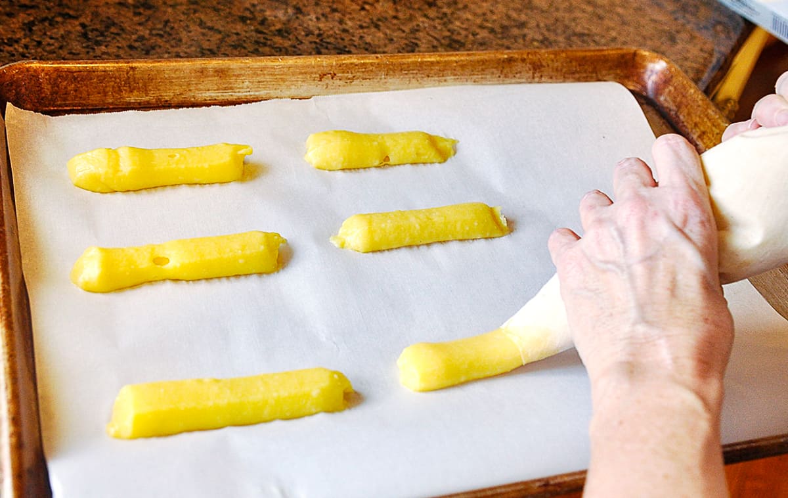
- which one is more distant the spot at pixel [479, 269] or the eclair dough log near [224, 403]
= spot at pixel [479, 269]
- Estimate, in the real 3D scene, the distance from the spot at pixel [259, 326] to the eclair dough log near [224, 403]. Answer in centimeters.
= 5.9
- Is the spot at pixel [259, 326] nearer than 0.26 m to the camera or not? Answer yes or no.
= No.
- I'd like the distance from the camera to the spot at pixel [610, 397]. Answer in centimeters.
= 49.9
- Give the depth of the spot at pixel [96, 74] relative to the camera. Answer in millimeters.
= 689
